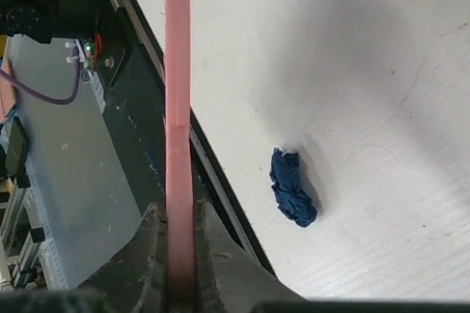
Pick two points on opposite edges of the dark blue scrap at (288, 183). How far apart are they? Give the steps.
Actual size ~ 6.3 cm
Edge pixels: (277, 148), (304, 227)
Size in pixels = sqrt((304 - 277)**2 + (227 - 148)**2) = 83 px
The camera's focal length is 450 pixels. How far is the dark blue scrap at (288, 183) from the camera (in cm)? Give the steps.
Depth = focal length * actual size / size in pixels = 450 * 6.3 / 83 = 34.2 cm
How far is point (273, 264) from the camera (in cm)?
36.7
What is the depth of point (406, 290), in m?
0.274
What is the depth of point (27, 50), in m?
0.867
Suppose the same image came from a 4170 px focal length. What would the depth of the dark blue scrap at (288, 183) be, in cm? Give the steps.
Depth = focal length * actual size / size in pixels = 4170 * 6.3 / 83 = 316.5 cm
